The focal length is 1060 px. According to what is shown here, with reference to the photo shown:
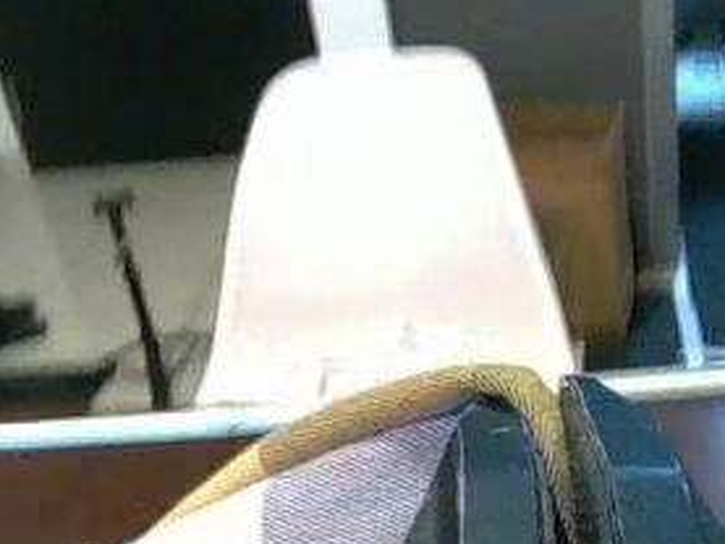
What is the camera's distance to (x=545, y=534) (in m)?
0.08

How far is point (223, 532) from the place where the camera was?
0.393 feet

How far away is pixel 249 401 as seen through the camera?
123.5 centimetres

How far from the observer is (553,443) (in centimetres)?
9.6

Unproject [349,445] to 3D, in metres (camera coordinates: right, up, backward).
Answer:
(-0.001, -0.018, -0.112)

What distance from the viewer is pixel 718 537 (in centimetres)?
8.0

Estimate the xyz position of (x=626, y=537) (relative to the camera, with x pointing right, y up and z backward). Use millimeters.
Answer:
(20, -20, -78)

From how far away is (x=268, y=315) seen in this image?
3.987 feet

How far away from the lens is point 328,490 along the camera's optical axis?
11.2cm

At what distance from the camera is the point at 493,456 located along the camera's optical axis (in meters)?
0.09

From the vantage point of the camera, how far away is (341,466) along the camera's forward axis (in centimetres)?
11.2
